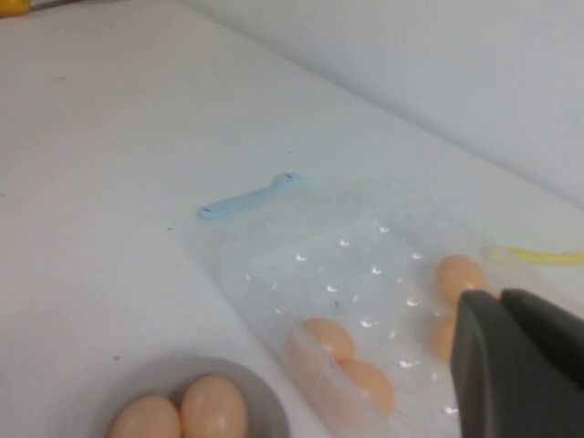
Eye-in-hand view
The z-distance from the camera to the egg located at (459, 276) is 46.8 centimetres.
In camera coordinates, the spot at pixel (30, 383) has a depth of 39.1 centimetres.
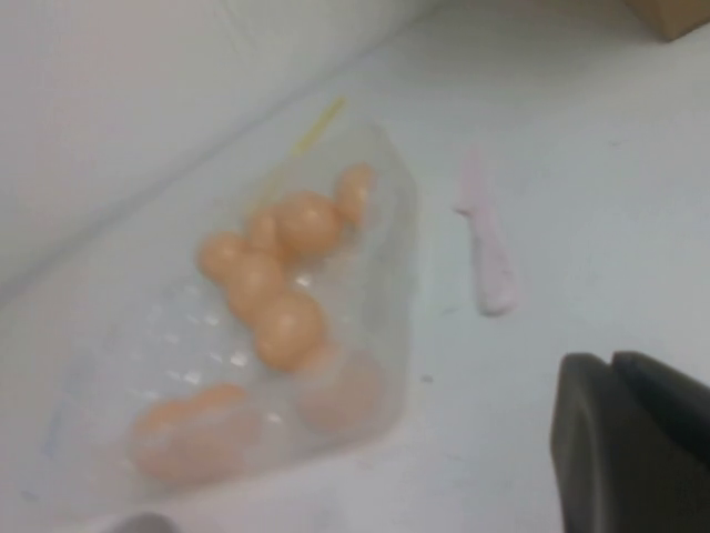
The z-distance from the camera to the egg box located at (391, 212) is 42.3 centimetres.
In camera coordinates, the spot at pixel (614, 464) has a depth of 8.1 centimetres.
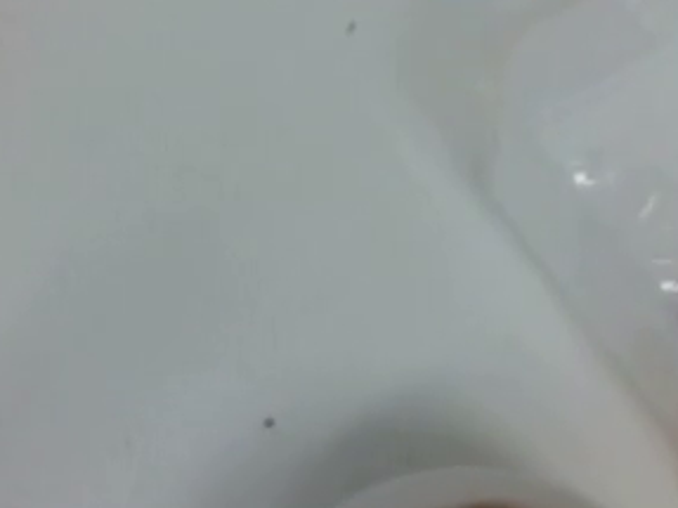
The z-distance from the camera to the spot at pixel (20, 62) is 55.5 centimetres.
In camera coordinates, the spot at pixel (138, 346) has a depth of 48.2 centimetres.
